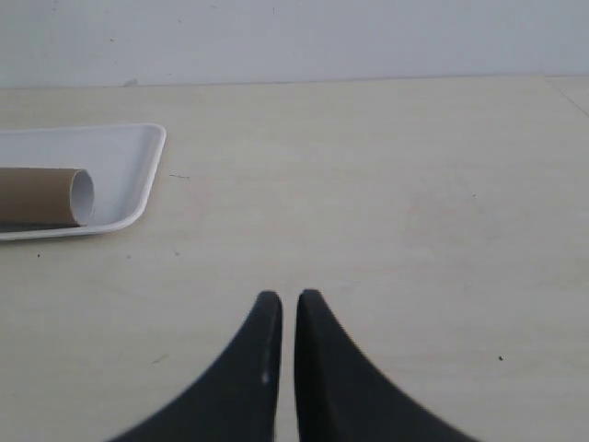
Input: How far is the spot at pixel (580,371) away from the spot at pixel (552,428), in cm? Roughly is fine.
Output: The distance is about 5 cm.
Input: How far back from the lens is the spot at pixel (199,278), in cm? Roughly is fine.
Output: 36 cm.
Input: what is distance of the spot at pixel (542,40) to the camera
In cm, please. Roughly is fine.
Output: It's 65 cm away.
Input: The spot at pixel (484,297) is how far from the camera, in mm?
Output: I'd say 338 mm.
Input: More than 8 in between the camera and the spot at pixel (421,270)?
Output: Yes.
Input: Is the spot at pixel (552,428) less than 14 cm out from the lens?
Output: No.
